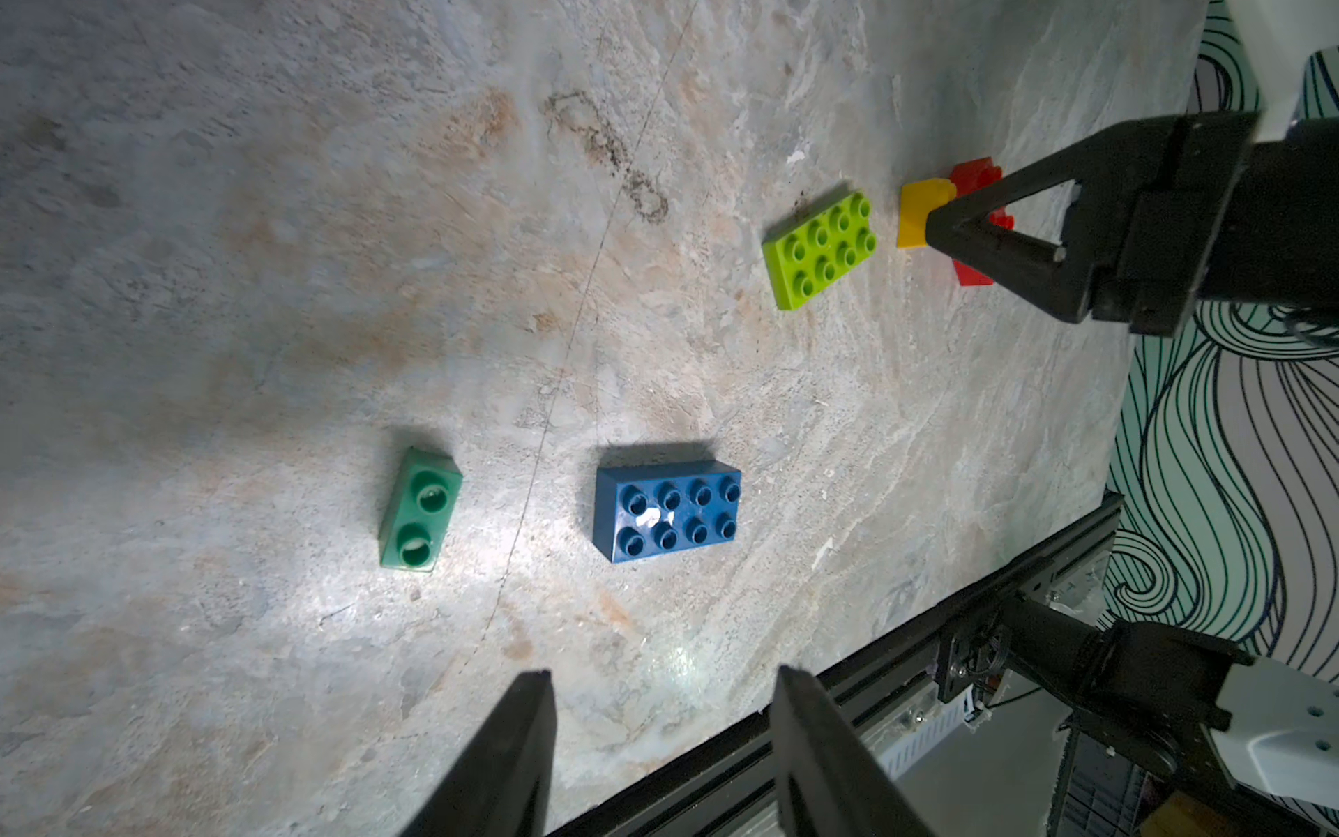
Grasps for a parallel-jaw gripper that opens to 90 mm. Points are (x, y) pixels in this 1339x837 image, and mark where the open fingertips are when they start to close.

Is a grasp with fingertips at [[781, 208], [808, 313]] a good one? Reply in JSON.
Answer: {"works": true}

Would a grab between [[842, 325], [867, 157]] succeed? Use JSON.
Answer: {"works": false, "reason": "slips"}

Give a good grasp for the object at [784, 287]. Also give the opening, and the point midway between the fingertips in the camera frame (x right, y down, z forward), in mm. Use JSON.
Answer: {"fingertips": [[804, 190], [829, 302]], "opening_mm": 52, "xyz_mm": [76, -81, 229]}

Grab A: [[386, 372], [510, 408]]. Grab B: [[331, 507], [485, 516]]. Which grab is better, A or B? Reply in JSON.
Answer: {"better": "B", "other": "misses"}

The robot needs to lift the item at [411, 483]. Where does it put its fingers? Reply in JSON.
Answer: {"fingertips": [[349, 490], [476, 513]]}

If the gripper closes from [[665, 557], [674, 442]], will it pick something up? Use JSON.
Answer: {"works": true}

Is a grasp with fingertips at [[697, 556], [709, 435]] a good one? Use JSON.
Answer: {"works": true}

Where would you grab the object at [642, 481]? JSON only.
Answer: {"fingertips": [[660, 562], [669, 439]]}

